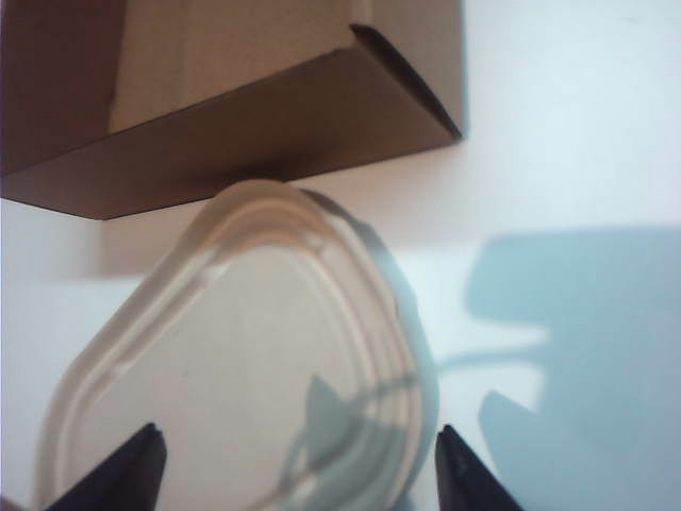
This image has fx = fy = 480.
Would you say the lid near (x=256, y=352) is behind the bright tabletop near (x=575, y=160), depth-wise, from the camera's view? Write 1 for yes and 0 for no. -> 1
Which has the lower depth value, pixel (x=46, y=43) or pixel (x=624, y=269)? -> The nearer one is pixel (x=624, y=269).
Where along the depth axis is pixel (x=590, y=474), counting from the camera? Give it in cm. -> 12.0 cm or so.
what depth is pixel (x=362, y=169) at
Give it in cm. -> Close to 17.4 cm.
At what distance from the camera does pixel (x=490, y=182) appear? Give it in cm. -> I'd estimate 14.6 cm.
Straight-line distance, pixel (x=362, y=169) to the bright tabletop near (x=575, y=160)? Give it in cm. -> Just about 7.0 cm.
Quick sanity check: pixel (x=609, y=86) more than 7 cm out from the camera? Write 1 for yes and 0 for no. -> 1
